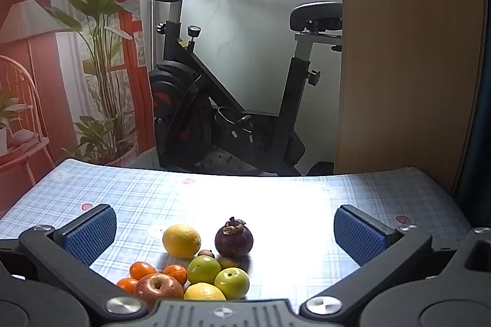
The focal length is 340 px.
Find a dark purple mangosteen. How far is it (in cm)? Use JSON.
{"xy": [234, 238], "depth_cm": 48.1}
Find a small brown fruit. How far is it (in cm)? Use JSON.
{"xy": [206, 253], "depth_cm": 49.3}
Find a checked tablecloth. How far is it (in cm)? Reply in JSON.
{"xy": [272, 197], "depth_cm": 65.0}
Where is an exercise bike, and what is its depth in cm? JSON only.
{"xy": [226, 96], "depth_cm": 131.5}
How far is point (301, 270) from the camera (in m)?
0.465
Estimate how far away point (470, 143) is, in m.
0.584
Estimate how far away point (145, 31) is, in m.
1.586
